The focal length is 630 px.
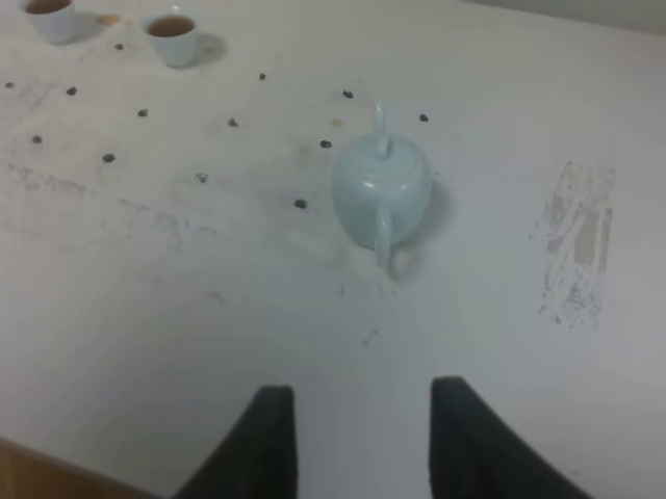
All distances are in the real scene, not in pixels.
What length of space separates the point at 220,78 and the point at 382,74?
0.502 feet

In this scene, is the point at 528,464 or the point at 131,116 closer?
the point at 528,464

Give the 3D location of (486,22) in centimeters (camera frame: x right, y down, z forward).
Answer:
(15.5, -23.5, 65.7)

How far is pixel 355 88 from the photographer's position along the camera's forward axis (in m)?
0.589

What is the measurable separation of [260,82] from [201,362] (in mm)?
294

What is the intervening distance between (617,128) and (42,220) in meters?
0.480

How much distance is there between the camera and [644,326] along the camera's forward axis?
429 millimetres

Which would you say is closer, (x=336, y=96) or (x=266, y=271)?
(x=266, y=271)

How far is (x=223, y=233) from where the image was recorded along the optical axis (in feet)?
1.570

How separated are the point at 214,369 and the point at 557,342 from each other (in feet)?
0.737

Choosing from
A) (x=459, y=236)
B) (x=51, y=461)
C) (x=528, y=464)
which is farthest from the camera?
(x=459, y=236)

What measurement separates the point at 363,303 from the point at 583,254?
168mm

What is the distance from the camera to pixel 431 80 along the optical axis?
1.960 feet

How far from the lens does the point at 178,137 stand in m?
0.546

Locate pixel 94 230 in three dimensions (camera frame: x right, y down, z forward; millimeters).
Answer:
(-181, -16, 480)

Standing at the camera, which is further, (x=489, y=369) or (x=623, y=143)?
(x=623, y=143)

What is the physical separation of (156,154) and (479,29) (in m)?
0.349

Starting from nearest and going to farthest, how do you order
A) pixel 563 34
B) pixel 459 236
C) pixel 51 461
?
1. pixel 51 461
2. pixel 459 236
3. pixel 563 34

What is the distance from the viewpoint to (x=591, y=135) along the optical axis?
0.549 meters

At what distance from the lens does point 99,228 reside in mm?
481

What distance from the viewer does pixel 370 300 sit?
44.1 centimetres

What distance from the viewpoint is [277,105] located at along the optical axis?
0.573 m

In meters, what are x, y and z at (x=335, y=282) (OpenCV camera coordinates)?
(0.000, 0.022, 0.451)
